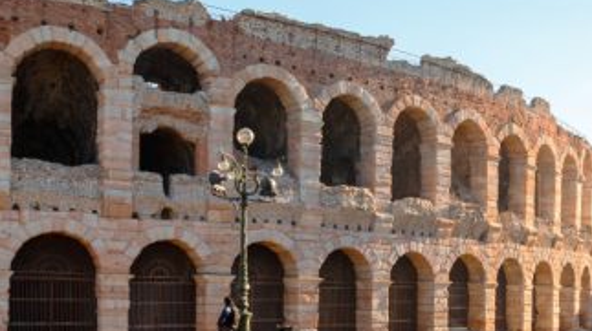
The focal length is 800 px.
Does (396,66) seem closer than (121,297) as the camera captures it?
No

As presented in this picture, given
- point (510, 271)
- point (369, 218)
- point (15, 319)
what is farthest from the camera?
point (510, 271)

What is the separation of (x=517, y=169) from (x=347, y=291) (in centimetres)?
1089

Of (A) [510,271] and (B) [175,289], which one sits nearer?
(B) [175,289]

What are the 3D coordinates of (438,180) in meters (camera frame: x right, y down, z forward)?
(5.74, 0.58, 31.53)

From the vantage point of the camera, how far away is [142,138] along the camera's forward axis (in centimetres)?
3136

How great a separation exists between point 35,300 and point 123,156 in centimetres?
518

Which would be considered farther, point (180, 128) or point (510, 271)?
point (510, 271)

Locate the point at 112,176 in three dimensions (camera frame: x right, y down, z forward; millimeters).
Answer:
(-5630, 382, 25546)

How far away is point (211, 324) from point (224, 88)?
25.8 feet

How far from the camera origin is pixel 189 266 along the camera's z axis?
89.2 feet

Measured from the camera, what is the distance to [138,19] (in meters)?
26.7

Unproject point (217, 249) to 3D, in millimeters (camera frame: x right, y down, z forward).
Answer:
(-2572, 2807, 26612)

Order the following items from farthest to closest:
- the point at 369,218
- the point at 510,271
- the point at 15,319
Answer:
the point at 510,271
the point at 369,218
the point at 15,319

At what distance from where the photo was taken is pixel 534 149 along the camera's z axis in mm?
35775

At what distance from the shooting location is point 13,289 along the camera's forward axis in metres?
25.2

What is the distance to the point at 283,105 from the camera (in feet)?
98.3

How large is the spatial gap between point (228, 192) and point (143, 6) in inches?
261

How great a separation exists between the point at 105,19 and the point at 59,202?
596cm

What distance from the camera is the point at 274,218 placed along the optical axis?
27492 millimetres

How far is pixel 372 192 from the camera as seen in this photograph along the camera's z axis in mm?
29735

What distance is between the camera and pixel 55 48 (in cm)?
2610

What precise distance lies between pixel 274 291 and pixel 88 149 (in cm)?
852
